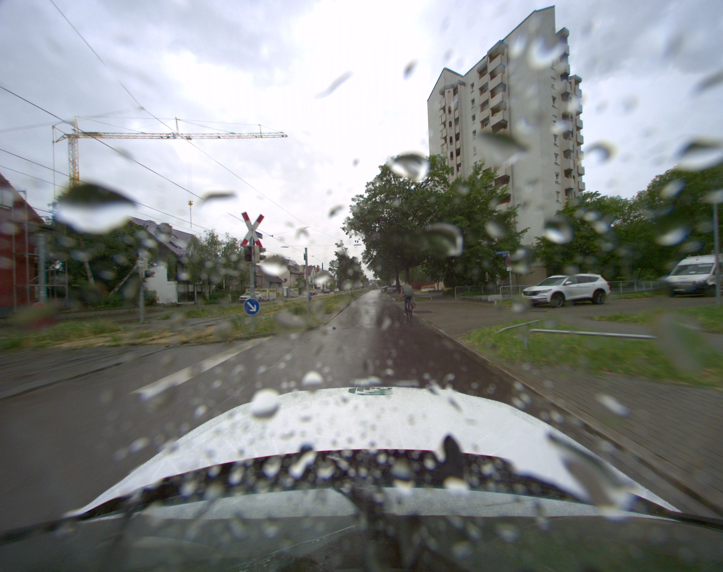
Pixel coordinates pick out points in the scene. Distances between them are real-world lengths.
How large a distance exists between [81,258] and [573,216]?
47191mm

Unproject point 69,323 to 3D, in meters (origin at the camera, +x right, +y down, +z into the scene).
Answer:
(-12.58, 1.64, 11.45)

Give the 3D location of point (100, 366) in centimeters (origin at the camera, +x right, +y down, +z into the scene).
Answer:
(-578, 177, 589)

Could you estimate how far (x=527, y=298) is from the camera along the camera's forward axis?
49.9ft

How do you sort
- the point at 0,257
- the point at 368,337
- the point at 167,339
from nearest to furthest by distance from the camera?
the point at 368,337
the point at 167,339
the point at 0,257

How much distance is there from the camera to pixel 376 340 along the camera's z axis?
7.66 metres

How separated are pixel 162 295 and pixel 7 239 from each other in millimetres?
18401

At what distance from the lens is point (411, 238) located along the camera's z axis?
2625cm

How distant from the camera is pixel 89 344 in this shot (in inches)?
339

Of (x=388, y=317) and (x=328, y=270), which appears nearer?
(x=388, y=317)

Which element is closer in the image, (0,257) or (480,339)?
(480,339)

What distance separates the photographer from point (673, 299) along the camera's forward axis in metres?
15.2

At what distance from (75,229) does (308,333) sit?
24828mm

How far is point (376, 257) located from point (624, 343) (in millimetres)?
31815

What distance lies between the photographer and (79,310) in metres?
19.0

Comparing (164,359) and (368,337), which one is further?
(368,337)

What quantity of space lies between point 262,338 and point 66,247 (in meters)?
22.5

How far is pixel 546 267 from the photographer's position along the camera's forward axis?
35820mm

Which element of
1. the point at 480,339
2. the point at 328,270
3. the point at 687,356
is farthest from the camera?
the point at 328,270

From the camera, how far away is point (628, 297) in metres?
18.0

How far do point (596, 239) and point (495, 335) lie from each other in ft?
114

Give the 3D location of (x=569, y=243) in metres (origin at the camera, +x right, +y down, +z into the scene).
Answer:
(23.72, -4.67, 31.68)

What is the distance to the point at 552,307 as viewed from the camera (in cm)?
1464
